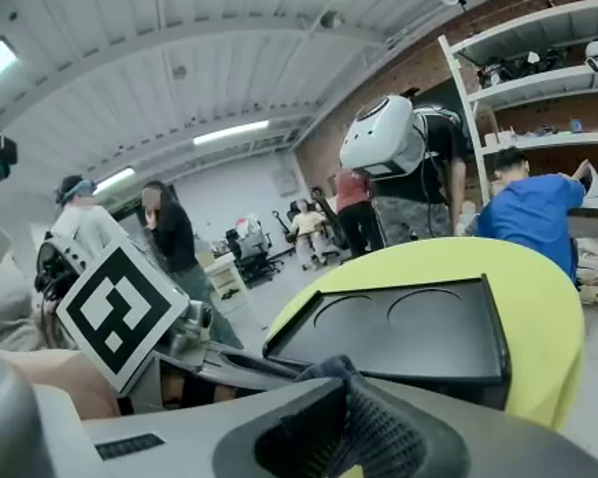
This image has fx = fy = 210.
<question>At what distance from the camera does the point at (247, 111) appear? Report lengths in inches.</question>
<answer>Approximately 151.6 inches</answer>
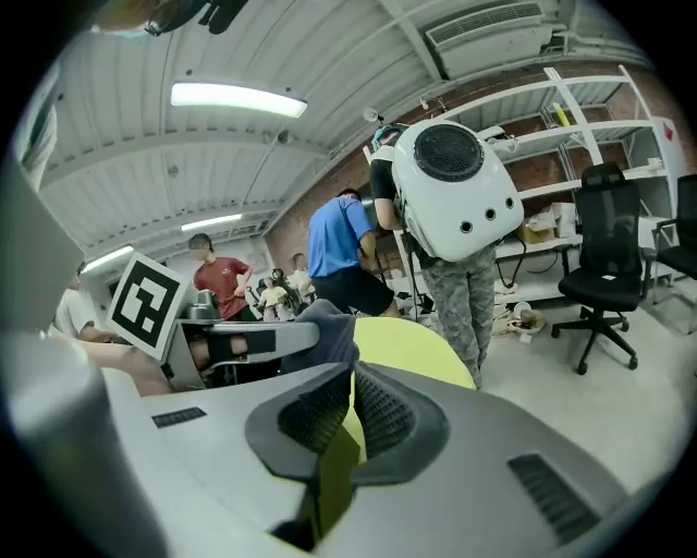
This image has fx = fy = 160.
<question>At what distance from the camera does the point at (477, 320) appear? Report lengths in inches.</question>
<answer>Approximately 30.0 inches</answer>
